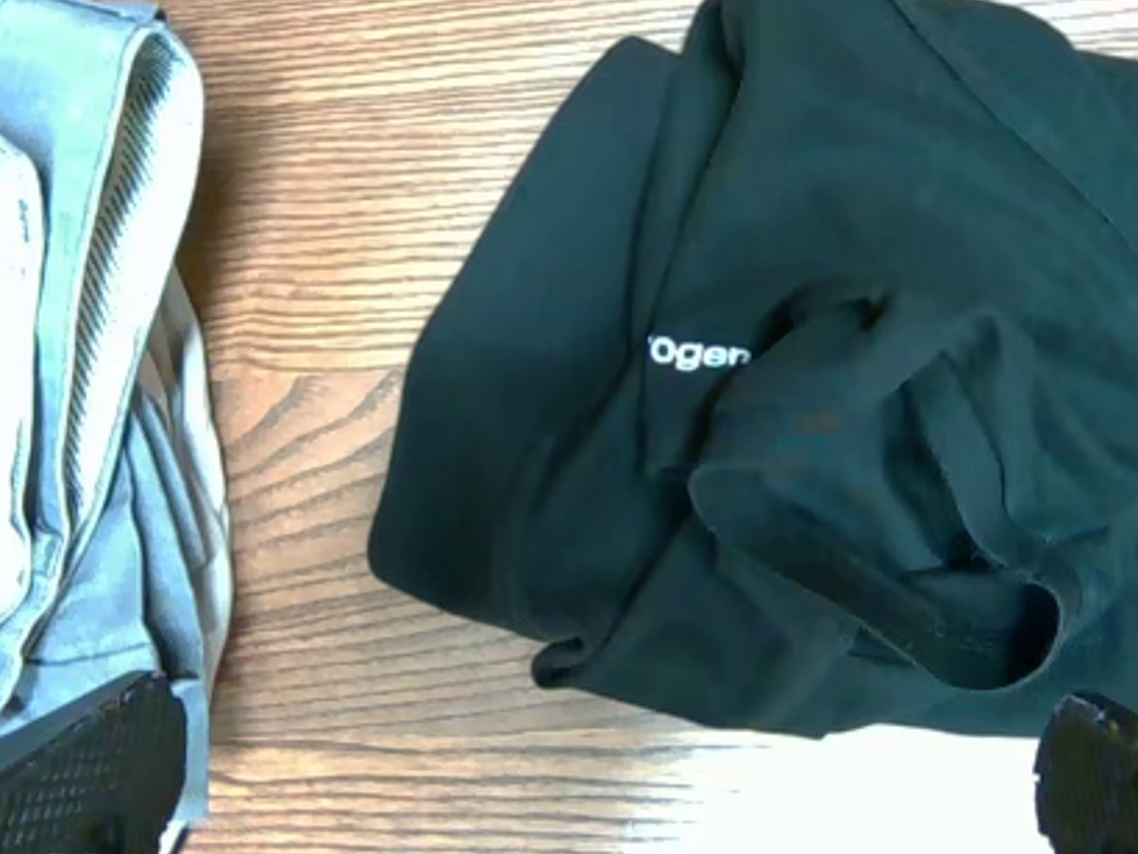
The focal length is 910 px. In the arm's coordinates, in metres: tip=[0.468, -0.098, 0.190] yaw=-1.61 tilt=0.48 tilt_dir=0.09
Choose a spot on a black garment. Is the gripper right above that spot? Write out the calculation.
Black garment: at (1089, 454)
Where the gripper would land: (653, 525)
Gap right in the image ≈ 0.126 m
Gap up in the image ≈ 0.024 m
Image right, in the arm's axes = (cos(yaw), sin(yaw)) = (cos(-1.61), sin(-1.61)) = (-0.039, -0.999)
Image up, in the arm's axes = (-sin(yaw), cos(yaw)) = (0.999, -0.039)
Move = gap right · image right + gap up · image up = 0.126 · (-0.039, -0.999) + 0.024 · (0.999, -0.039) = (0.019, -0.127) m
New position = tip + move = (0.468, -0.098) + (0.019, -0.127) = (0.487, -0.225) m
Length of the move = √(0.019² + (-0.127)²) = 0.128 m
Lined up (within 0.02 m)? 0.128 ≥ 0.02, so no
